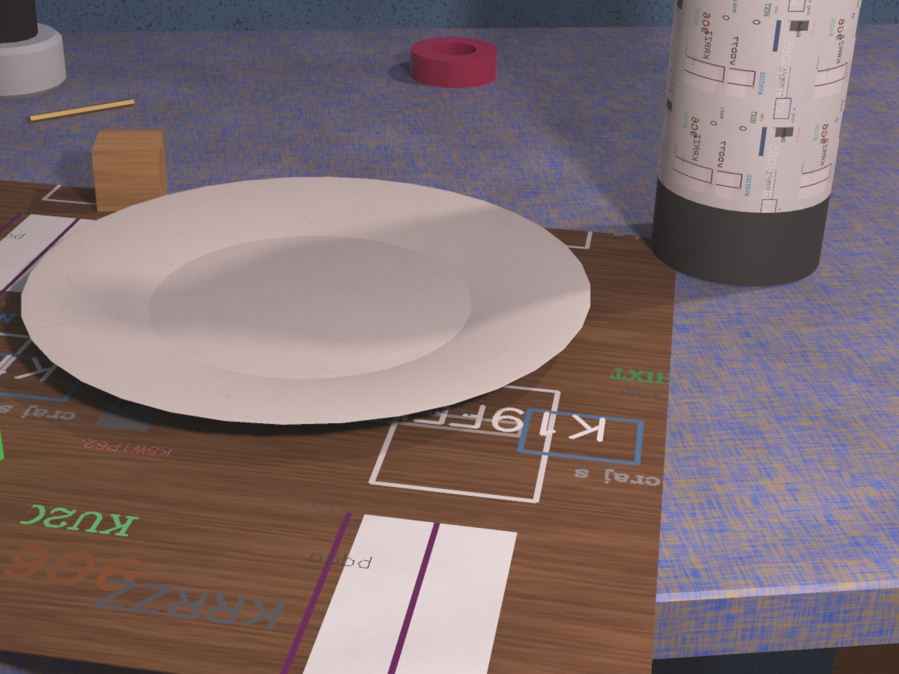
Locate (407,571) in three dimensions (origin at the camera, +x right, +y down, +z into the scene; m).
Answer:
(-0.015, 0.082, 0.491)

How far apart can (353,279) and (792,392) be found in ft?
0.716

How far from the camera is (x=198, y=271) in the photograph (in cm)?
69.4

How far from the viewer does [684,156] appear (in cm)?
69.1

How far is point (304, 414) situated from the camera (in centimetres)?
55.5

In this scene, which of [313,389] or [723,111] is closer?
[313,389]

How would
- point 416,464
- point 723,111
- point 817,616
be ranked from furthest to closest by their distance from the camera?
point 723,111 → point 416,464 → point 817,616

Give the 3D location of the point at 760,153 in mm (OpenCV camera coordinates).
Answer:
(148, -88, 670)

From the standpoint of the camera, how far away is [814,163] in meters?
0.681

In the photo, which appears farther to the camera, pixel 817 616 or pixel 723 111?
pixel 723 111

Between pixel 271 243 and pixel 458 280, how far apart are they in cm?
10.5

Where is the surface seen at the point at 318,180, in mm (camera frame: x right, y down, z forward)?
(-73, -86, 776)

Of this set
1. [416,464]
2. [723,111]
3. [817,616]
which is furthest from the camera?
[723,111]

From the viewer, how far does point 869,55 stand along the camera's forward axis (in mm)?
1075

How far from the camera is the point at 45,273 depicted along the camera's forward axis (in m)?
0.663

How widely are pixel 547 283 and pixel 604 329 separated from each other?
0.037 meters

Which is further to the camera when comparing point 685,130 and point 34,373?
point 685,130

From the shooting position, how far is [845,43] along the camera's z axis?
2.165 feet

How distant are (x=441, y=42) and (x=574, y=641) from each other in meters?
0.636

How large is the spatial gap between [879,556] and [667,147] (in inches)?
10.54

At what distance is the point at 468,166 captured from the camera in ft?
2.770

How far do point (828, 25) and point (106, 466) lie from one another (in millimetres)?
379

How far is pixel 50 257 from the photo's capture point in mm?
678
